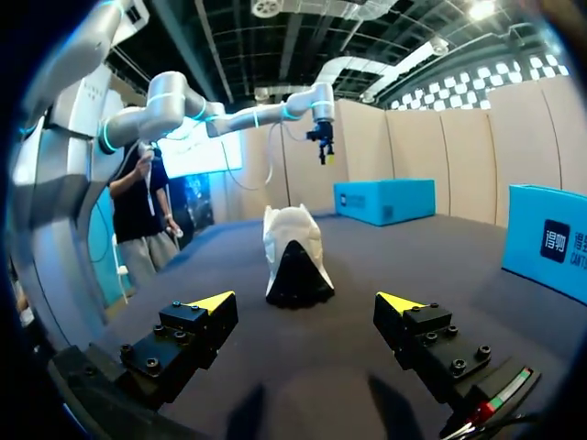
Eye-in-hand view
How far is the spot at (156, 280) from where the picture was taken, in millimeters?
320 millimeters
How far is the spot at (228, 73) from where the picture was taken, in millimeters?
3483 millimeters
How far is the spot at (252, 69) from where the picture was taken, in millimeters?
3645 millimeters
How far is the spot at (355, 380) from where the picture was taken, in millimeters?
114 millimeters
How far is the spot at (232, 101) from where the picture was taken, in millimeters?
4819 millimeters
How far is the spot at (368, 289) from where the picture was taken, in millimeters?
252 millimeters
